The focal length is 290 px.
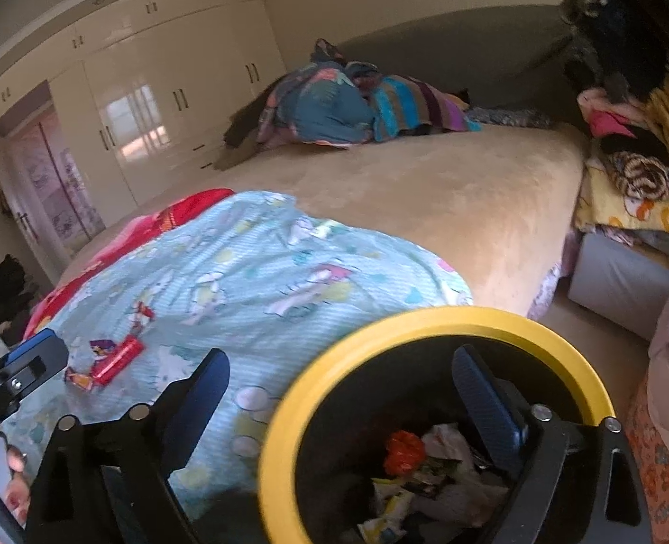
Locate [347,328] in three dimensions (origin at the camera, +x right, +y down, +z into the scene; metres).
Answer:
(0.014, 0.060, 0.306)

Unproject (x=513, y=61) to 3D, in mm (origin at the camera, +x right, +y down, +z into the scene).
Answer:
(819, -973, 892)

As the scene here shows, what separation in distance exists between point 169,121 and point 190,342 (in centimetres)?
283.9

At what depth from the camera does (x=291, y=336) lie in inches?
12.04

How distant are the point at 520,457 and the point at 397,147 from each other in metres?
1.003

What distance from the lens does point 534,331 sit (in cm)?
21.1

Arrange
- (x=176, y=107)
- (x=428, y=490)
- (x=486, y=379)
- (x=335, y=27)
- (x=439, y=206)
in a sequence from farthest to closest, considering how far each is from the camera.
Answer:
(x=176, y=107) > (x=335, y=27) > (x=439, y=206) > (x=428, y=490) > (x=486, y=379)

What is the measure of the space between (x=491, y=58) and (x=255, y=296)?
4.877ft

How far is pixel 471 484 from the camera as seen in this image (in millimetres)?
247

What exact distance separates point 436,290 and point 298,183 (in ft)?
2.038

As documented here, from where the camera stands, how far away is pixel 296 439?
0.206 m

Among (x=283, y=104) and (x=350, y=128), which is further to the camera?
(x=283, y=104)

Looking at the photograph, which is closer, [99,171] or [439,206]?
[439,206]

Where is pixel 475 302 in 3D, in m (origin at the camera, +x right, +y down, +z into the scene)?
(0.202, 0.043, 0.384)

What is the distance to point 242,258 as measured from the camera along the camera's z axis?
48.1 centimetres

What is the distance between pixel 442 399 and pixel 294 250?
0.301 m

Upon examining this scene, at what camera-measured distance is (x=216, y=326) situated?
1.210 feet

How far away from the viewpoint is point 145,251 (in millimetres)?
644

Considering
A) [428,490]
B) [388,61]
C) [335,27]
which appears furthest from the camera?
[335,27]

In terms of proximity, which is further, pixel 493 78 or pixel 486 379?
pixel 493 78

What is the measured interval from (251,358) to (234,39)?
10.912ft

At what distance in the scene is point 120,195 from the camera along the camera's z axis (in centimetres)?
220.5

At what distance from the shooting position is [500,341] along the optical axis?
0.768ft
